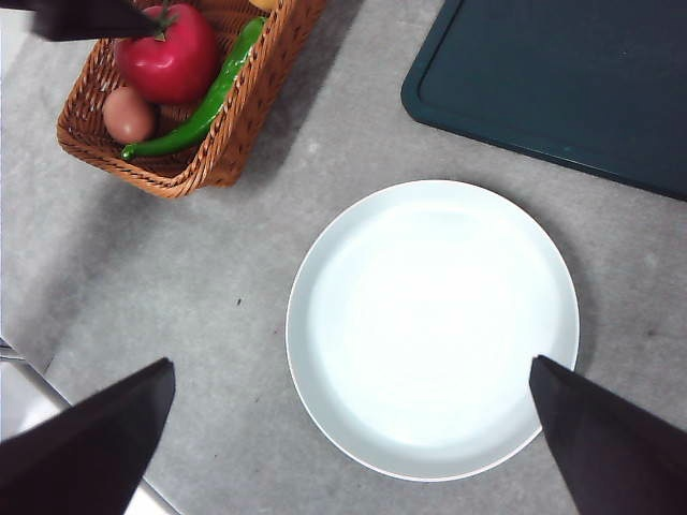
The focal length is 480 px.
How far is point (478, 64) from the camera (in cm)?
34.5
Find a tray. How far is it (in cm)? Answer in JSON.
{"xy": [559, 86], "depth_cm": 31.7}
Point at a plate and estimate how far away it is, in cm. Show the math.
Location: (430, 327)
Endpoints: (359, 463), (501, 196)
Span in pixels = sqrt((501 - 359)**2 + (463 - 196)**2) = 302 px
Physical span ~ 18.4 cm
Depth = focal length * physical span / span in pixels = 480 * 18.4 / 302 = 29.2 cm
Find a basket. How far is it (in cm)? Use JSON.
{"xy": [231, 138], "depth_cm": 37.8}
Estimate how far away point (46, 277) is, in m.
0.480
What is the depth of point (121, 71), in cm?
39.9
